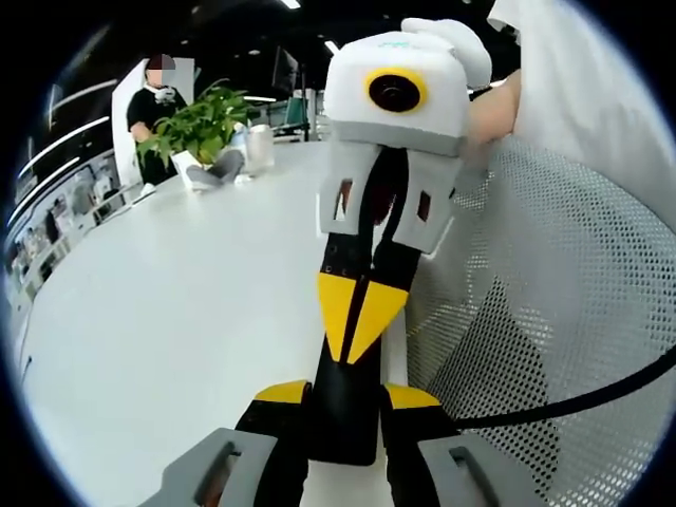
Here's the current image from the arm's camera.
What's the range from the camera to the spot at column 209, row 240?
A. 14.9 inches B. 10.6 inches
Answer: B
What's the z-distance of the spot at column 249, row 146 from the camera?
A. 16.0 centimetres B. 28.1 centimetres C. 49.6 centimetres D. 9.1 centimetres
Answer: C
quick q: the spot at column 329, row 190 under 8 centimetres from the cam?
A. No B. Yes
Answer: A
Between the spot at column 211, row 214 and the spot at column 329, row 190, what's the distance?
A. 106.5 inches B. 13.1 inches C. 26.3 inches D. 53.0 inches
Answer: B
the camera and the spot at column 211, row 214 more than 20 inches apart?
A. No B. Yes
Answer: A
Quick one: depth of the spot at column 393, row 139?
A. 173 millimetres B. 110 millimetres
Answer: B
